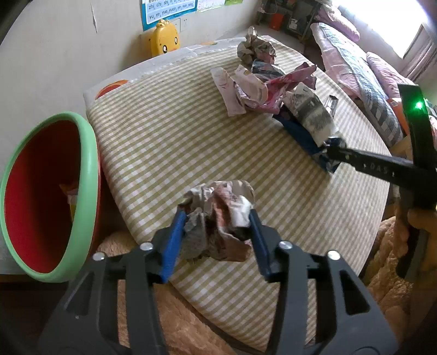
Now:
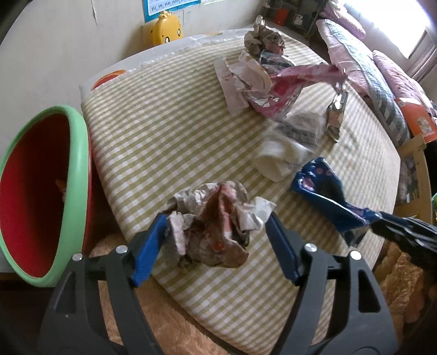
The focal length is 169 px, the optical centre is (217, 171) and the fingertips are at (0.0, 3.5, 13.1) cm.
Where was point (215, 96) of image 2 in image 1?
[210, 105]
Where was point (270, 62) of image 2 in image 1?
[262, 71]
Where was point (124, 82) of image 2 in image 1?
[127, 92]
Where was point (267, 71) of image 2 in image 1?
[260, 79]
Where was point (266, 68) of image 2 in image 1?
[258, 76]
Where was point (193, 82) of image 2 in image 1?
[190, 92]
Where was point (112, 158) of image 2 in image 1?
[118, 161]
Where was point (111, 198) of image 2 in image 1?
[118, 197]
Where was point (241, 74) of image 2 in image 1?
[237, 82]
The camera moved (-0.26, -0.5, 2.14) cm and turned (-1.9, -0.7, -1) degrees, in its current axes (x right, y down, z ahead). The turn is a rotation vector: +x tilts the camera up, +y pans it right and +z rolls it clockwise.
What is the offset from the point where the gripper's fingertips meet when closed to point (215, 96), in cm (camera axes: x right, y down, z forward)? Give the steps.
In image 1: (210, 105)
Lens distortion: small
Without the rotation = (210, 105) rotated by (1.9, 0.7, 1) degrees = (213, 98)
Shift in x = 213 - 215 = -2 px, too small to triangulate
Estimated depth: about 20.0 cm
Right of the camera: about -0.3 cm
Down from the camera: about -9.5 cm
Offset = (right, down, depth) - fingertips = (-0.3, -9.5, 20.0) - (0.0, 3.5, 13.1) = (-0.3, -13.0, 6.9) cm
Between the fingers? no
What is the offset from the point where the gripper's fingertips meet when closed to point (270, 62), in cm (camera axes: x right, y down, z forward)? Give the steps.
In image 1: (262, 71)
Lens distortion: too large to triangulate
Estimated depth: about 21.3 cm
Right of the camera: about 8.3 cm
Down from the camera: about -17.0 cm
Offset = (right, down, depth) - fingertips = (8.3, -17.0, 21.3) - (0.0, 3.5, 13.1) = (8.3, -20.5, 8.2) cm
Between the fingers? no
